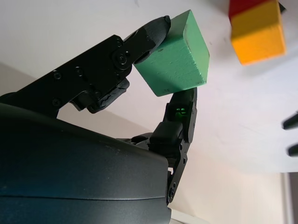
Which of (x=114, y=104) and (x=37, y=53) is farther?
(x=114, y=104)

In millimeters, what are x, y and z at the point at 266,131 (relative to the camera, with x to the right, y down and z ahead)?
(307, 52, 493)

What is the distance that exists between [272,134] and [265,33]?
0.395 meters

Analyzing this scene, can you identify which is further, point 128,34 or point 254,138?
point 254,138

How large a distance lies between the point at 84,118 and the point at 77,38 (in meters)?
0.340

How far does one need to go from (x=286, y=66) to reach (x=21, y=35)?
58.7cm

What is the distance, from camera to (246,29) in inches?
8.06

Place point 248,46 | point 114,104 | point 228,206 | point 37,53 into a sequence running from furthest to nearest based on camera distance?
point 228,206
point 114,104
point 37,53
point 248,46

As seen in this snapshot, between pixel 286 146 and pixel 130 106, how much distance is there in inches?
18.83

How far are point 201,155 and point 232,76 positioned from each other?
18.24 inches

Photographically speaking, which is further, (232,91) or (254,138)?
(254,138)

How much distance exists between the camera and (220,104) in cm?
45.5

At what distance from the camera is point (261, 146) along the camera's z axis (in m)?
0.565

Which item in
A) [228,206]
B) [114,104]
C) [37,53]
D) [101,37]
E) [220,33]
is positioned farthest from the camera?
[228,206]

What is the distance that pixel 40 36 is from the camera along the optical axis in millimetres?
435

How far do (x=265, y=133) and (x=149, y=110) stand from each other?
33.9cm

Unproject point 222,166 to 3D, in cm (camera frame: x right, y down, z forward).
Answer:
(30.3, 23.5, 79.5)

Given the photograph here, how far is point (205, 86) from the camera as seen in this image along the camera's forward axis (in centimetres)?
41.8

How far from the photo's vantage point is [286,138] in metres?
0.492

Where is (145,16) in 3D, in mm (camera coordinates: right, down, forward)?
(-12, -166, 315)

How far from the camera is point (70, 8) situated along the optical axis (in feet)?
1.128

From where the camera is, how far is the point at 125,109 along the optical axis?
61.2 cm

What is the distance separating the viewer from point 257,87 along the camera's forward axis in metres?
0.379
